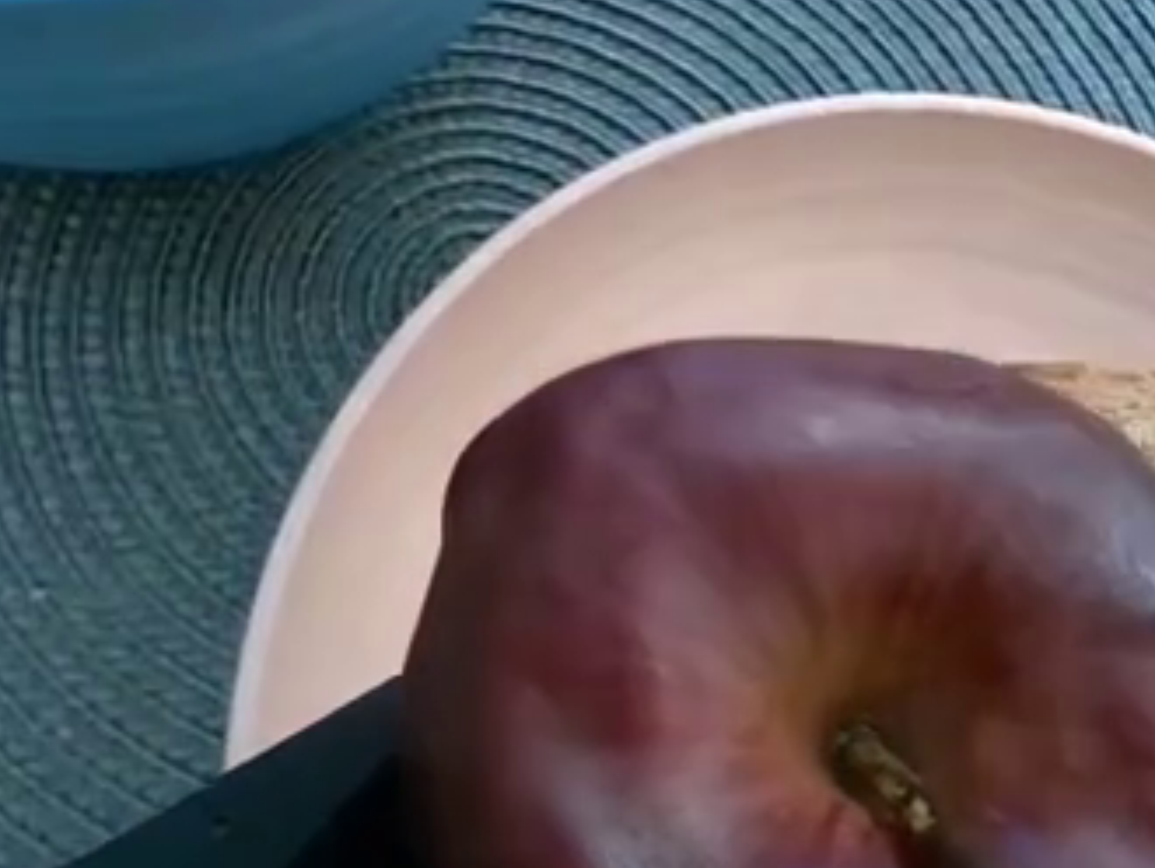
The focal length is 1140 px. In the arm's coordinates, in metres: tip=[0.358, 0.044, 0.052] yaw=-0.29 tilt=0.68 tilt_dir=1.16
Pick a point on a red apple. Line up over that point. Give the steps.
Red apple: at (880, 764)
Spot straight below the gripper: (832, 712)
Error right in the picture ~ -0.005 m (measured parallel to the ground, though from here the point appears right of the landing spot)
Error up in the picture ~ -0.009 m
Picture right, in the arm's axes = (cos(yaw), sin(yaw)) = (cos(-0.29), sin(-0.29)) = (0.958, -0.286)
Picture up, in the arm's axes = (-sin(yaw), cos(yaw)) = (0.286, 0.958)
Move = error right * picture right + error up * picture up = -0.005 * (0.958, -0.286) + (-0.009) * (0.286, 0.958) = (-0.007, -0.007) m
Target = tip + move = (0.358, 0.044) + (-0.007, -0.007) = (0.351, 0.037) m
Distance to move = sqrt((-0.007)**2 + (-0.007)**2) = 0.010 m
Lined up before moving (within 0.02 m)? 0.010 < 0.02, so yes
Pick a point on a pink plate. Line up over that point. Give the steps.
Pink plate: at (649, 243)
Spot straight below the gripper: (832, 712)
Error right in the picture ~ -0.018 m
Error up in the picture ~ 0.075 m
Picture right, in the arm's axes = (cos(yaw), sin(yaw)) = (cos(-0.29), sin(-0.29)) = (0.958, -0.286)
Picture up, in the arm's axes = (-sin(yaw), cos(yaw)) = (0.286, 0.958)
Move = error right * picture right + error up * picture up = -0.018 * (0.958, -0.286) + 0.075 * (0.286, 0.958) = (0.004, 0.077) m
Target = tip + move = (0.358, 0.044) + (0.004, 0.077) = (0.362, 0.121) m
Distance to move = sqrt(0.004**2 + 0.077**2) = 0.077 m
Lined up before moving (within 0.02 m)? 0.077 >= 0.02, so no
